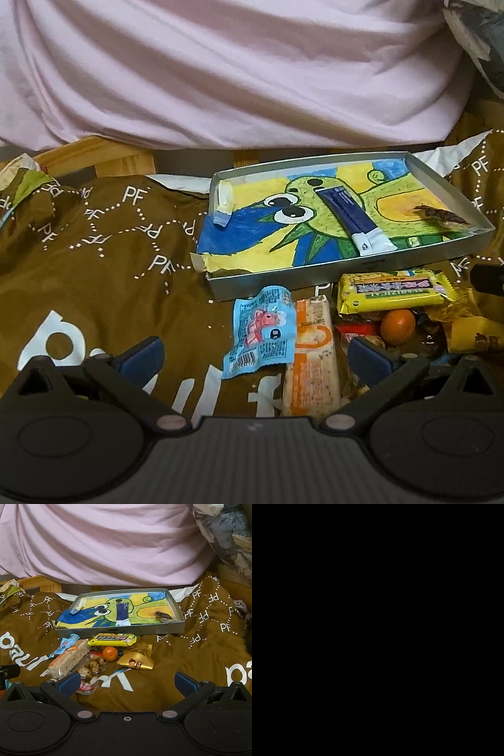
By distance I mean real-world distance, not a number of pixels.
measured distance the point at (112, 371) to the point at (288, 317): 17.3 cm
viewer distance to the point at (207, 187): 48.1 cm
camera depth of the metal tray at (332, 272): 27.4 cm
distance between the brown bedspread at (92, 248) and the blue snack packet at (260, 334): 22.6 cm
